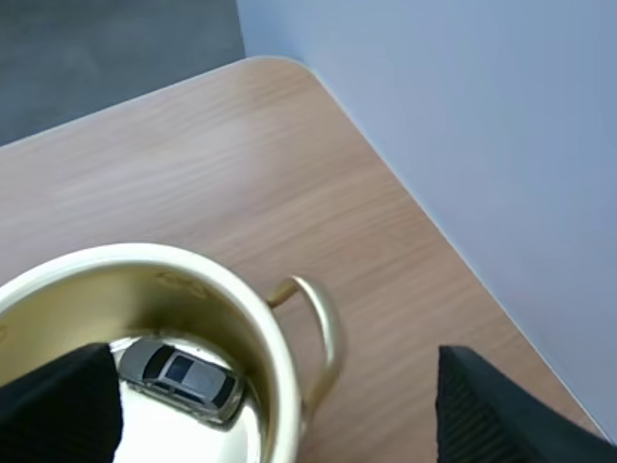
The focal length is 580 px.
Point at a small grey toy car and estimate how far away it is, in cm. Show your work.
Location: (183, 380)
Edge pixels: (124, 351), (239, 406)
Apparent span = √((239 - 124)² + (406 - 351)²) = 127 px
True span ≈ 6.8 cm
Depth = focal length · true span / apparent span = 580 · 6.8 / 127 = 31.1 cm
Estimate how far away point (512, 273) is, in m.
0.31
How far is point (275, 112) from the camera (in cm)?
42.9
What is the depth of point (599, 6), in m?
0.19
